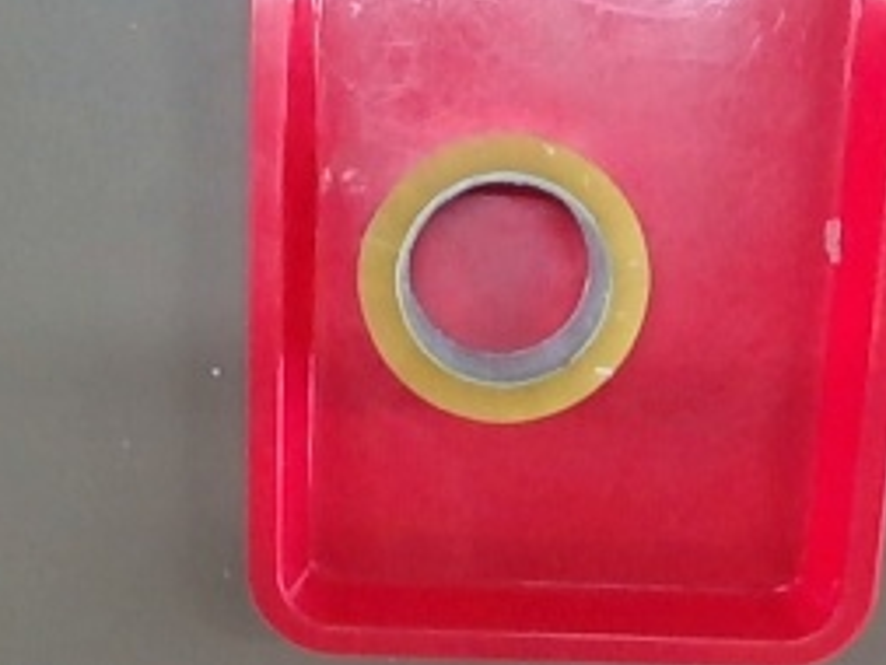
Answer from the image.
In the sentence 'the plain red rectangular tray at (691, 12) is ___ than the tape', which word makes the sentence false, smaller or bigger?
A: bigger
B: smaller
Answer: B
On a crowded shelf, which would be easier to squeeze into a gap, the plain red rectangular tray at (691, 12) or the tape?
A: the plain red rectangular tray
B: the tape
Answer: B
Of the two upright gridlines in a rule-of-thirds overlay, which one, left or right, is more distant from the plain red rectangular tray at (691, 12)?
A: right
B: left
Answer: B
